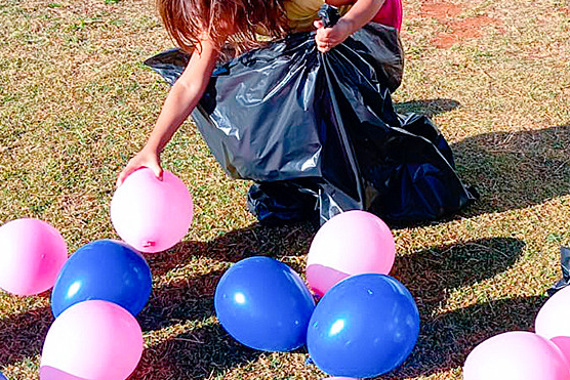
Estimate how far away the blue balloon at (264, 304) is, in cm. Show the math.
Edge pixels: (214, 304), (315, 304)
True size ≈ 28.4 cm
Size in pixels = 315 − 214 = 101 px
Focal length ≈ 1070 px
Depth = focal length × true size / size in pixels = 1070 × 28.4 / 101 = 300.9 cm
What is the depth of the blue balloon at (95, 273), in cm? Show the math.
Edge pixels: (53, 287), (152, 287)
True size ≈ 28.8 cm
Size in pixels = 152 − 53 = 99 px
Depth = focal length × true size / size in pixels = 1070 × 28.8 / 99 = 311.3 cm
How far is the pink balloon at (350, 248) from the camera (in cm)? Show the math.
Edge pixels: (307, 254), (395, 253)
True size ≈ 26.7 cm
Size in pixels = √((395 − 307)² + (254 − 253)²) = 88 px
Depth = focal length × true size / size in pixels = 1070 × 26.7 / 88 = 324.6 cm
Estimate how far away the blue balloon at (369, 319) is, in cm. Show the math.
Edge pixels: (307, 328), (420, 327)
True size ≈ 30.0 cm
Size in pixels = √((420 − 307)² + (328 − 327)²) = 113 px
Depth = focal length × true size / size in pixels = 1070 × 30.0 / 113 = 284.1 cm
